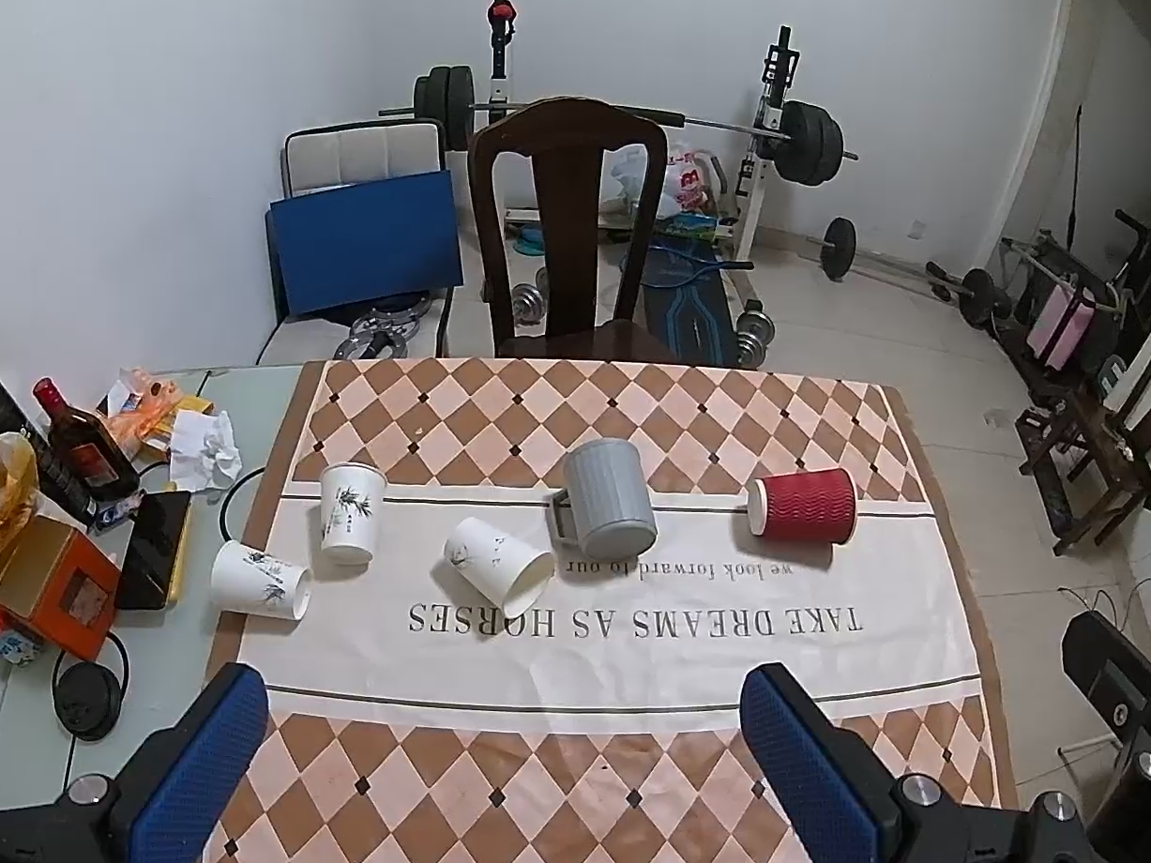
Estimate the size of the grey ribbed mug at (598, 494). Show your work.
Real size ≈ 11.7 cm
Opposite edges: (586, 442), (613, 559)
Size in pixels = sqrt((613 - 586)^2 + (559 - 442)^2) = 120 px
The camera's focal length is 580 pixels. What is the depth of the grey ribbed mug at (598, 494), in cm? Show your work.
Distance = focal length * real size / size in pixels = 580 * 11.7 / 120 = 56.5 cm
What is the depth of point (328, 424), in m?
0.686
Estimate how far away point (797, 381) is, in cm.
72.4
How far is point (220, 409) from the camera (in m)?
0.712
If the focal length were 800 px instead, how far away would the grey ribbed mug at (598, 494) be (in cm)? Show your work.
Distance = focal length * real size / size in pixels = 800 * 11.7 / 120 = 78.0 cm
